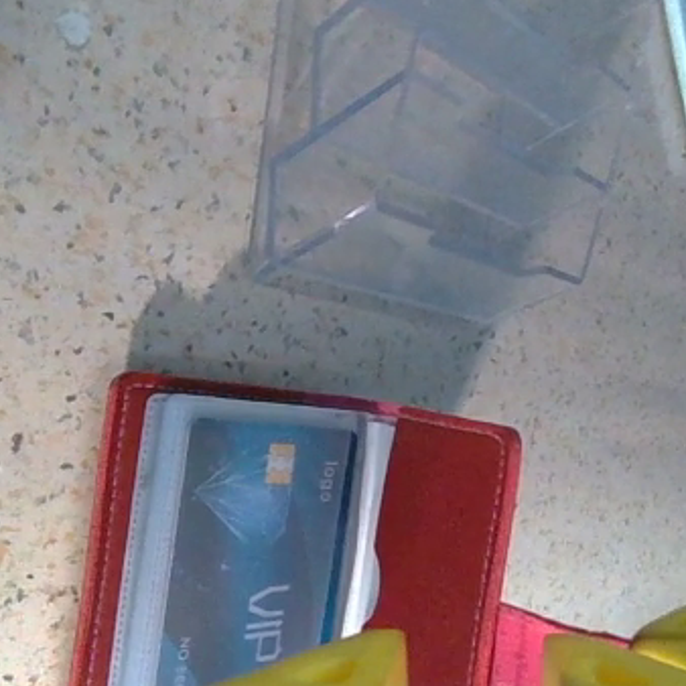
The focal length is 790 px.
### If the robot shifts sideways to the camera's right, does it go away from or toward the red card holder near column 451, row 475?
toward

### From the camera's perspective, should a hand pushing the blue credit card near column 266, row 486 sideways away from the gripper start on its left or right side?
right

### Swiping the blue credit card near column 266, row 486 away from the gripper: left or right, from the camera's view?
left

